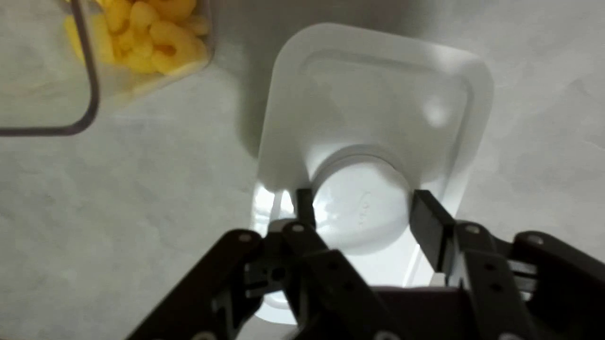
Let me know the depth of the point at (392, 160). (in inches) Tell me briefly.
From the viewpoint of this photo, the point at (392, 160) is 6.3 in away.
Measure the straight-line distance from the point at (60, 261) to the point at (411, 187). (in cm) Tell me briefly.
The point at (411, 187) lies at a distance from the point at (60, 261) of about 40.4 cm.
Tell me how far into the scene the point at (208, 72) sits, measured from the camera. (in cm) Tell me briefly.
The camera is separated from the point at (208, 72) by 28.0 cm.
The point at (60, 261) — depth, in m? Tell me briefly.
The point at (60, 261) sits 0.389 m from the camera.
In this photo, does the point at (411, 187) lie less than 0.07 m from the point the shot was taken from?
no
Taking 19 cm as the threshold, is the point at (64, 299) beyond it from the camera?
yes
